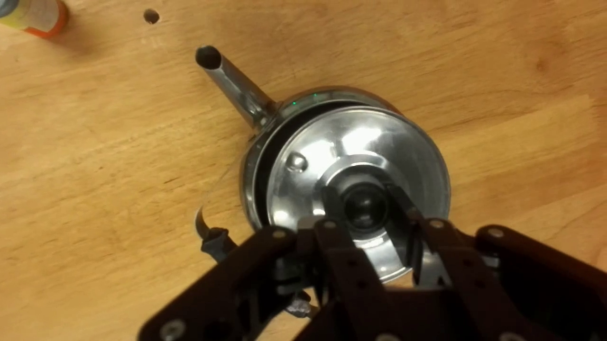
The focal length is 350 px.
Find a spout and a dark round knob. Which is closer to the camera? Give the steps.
Spout: at (256, 109), depth: about 20.4 cm
Dark round knob: at (365, 200), depth: about 16.5 cm
Compare the depths: 16.5 < 20.4
Answer: dark round knob
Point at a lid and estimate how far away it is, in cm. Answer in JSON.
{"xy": [359, 146], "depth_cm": 17.3}
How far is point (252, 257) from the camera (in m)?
0.106
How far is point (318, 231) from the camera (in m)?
0.123
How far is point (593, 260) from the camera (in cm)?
29.6
